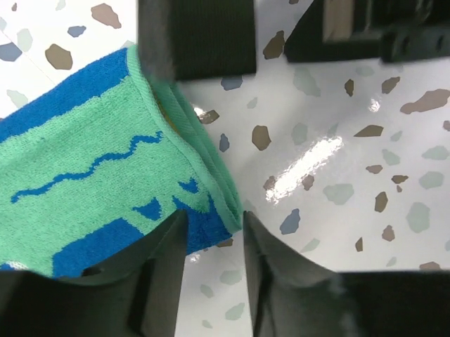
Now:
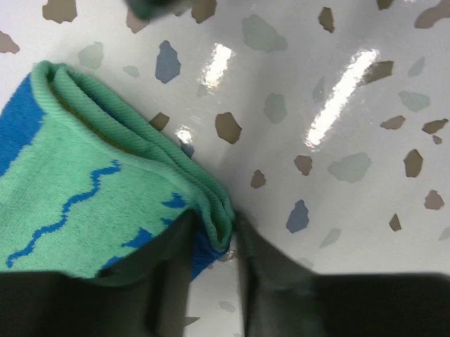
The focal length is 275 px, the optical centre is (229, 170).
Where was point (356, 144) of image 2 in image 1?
[347, 176]
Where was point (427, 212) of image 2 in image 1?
[382, 241]
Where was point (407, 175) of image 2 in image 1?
[375, 210]
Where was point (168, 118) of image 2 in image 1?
[218, 116]
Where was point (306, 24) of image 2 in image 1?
[336, 86]
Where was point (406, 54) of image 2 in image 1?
[391, 125]
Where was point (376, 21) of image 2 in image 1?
[378, 99]
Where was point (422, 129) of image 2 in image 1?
[391, 179]
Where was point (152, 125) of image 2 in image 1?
[203, 117]
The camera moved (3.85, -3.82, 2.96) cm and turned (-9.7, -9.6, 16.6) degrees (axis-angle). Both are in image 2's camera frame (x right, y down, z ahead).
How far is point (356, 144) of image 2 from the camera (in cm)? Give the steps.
In image 1: (347, 176)
Lens distortion: small
Without the rotation = (347, 176) rotated by (9.7, 9.6, -16.6) degrees = (398, 83)
Parallax in y = 83 - 144 = -61 px
Pixels from centre = 83 - 170 = -87 px
Depth = (focal length * move down - pixels from centre * move ahead) / parallax = (275 * (-3.82) - (-87) * 2.96) / (-61) = (-1050.5 - (-257.52)) / (-61) = -792.98 / (-61) = 13.0 cm
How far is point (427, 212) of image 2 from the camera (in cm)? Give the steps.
In image 1: (382, 241)
Lens distortion: small
Without the rotation = (382, 241) rotated by (9.7, 9.6, -16.6) degrees = (455, 141)
Parallax in y = 141 - 212 = -71 px
Pixels from centre = 141 - 170 = -29 px
Depth = (focal length * move down - pixels from centre * move ahead) / parallax = (275 * (-3.82) - (-29) * 2.96) / (-71) = (-1050.5 - (-85.84)) / (-71) = -964.66 / (-71) = 13.6 cm
